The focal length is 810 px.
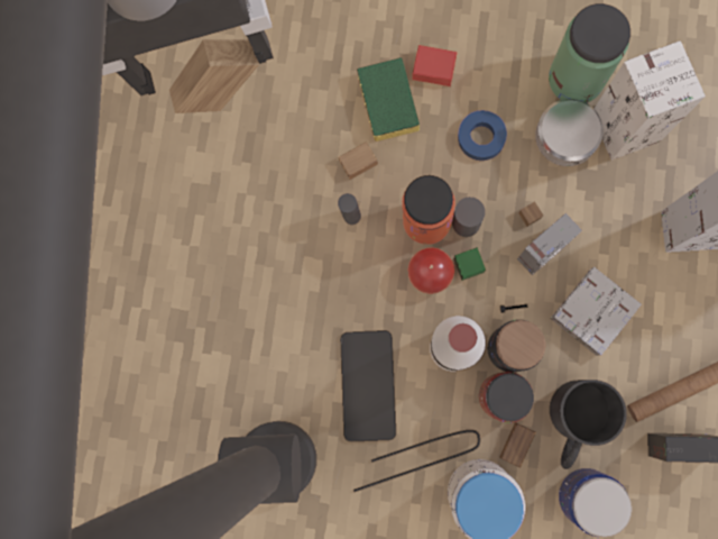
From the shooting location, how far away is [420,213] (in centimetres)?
94.5

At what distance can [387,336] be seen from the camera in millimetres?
1054

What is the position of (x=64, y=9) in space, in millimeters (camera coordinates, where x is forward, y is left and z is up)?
(401, 144, 127)

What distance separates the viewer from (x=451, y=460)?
1.034 m

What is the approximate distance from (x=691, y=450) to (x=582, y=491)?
141 millimetres

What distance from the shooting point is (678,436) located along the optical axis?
95.3 centimetres

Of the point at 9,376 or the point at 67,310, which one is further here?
the point at 67,310

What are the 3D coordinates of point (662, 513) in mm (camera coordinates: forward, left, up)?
(1006, -384, -309)

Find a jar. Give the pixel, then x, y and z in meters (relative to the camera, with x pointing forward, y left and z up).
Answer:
[516,346], at (0.939, -0.185, -0.090)

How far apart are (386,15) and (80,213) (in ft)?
2.719

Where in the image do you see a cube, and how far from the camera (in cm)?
[531,213], 105.0 cm

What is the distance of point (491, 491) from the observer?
0.886 m

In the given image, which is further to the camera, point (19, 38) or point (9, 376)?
point (19, 38)

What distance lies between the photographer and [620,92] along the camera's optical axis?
0.956 metres

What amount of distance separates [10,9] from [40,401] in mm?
190

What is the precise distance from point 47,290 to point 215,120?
2.598ft

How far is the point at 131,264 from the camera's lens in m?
1.100

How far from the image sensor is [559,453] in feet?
3.364
